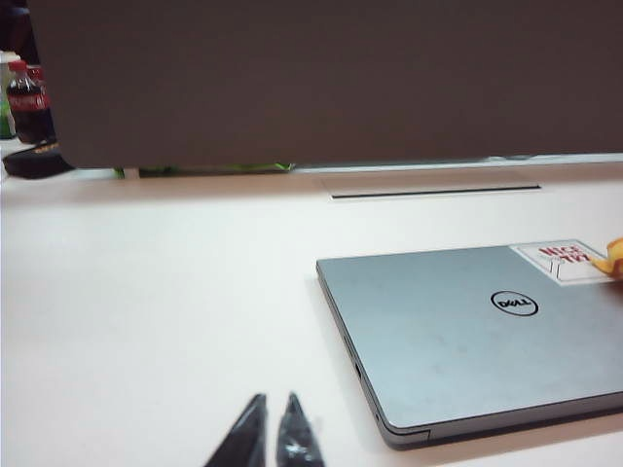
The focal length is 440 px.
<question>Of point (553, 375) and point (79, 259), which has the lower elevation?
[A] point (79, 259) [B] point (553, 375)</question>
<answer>[A] point (79, 259)</answer>
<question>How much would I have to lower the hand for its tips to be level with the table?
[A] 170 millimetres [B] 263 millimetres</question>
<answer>[A] 170 millimetres</answer>
